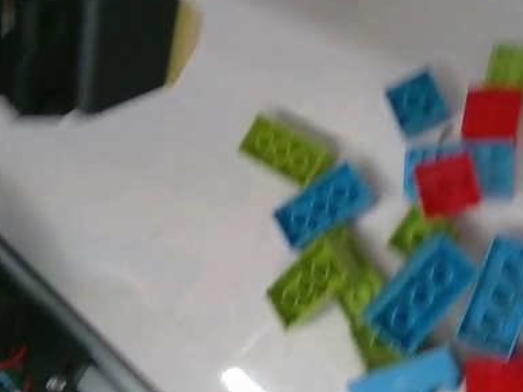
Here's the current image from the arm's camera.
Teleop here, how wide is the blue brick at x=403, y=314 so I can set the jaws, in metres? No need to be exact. 0.04
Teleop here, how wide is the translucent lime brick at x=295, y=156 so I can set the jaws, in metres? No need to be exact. 0.03
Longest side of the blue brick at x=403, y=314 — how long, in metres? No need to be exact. 0.07
